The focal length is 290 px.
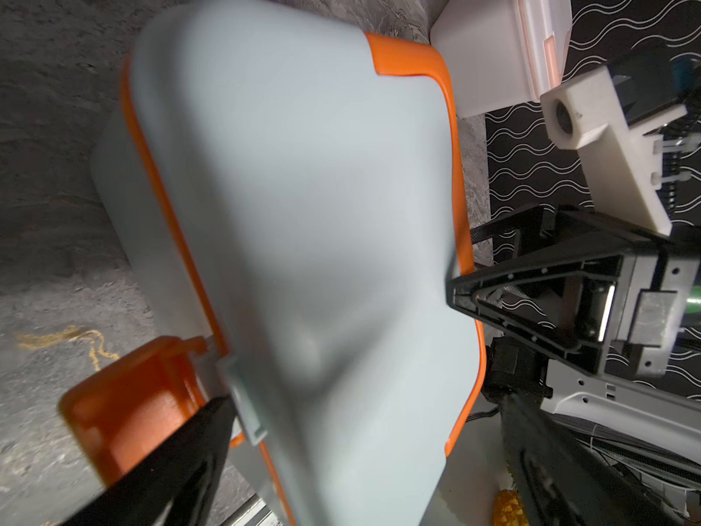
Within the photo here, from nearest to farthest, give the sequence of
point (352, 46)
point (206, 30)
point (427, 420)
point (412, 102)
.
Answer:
point (206, 30)
point (352, 46)
point (412, 102)
point (427, 420)

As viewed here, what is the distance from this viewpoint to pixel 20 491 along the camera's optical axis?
16.7 centimetres

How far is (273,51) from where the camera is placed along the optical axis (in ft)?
0.250

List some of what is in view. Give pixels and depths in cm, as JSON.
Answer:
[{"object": "orange latch", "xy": [130, 400], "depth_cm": 9.1}]

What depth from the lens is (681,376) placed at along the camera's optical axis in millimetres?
504

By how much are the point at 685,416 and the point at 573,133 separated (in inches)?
13.54

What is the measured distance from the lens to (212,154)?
2.82 inches

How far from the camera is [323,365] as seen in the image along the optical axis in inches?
4.08

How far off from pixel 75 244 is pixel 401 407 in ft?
0.631

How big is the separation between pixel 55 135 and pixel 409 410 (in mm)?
226

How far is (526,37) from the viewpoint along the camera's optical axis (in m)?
0.353

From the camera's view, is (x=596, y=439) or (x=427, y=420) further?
(x=596, y=439)

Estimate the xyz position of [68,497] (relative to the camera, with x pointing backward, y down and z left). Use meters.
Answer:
(-0.179, 0.121, 0.154)

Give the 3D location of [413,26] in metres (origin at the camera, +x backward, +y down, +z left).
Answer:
(-0.395, -0.312, -0.090)

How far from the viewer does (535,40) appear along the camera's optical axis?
35.2cm

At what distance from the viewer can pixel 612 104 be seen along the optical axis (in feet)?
0.437

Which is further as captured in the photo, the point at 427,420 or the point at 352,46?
the point at 427,420

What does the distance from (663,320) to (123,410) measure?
22.1 centimetres
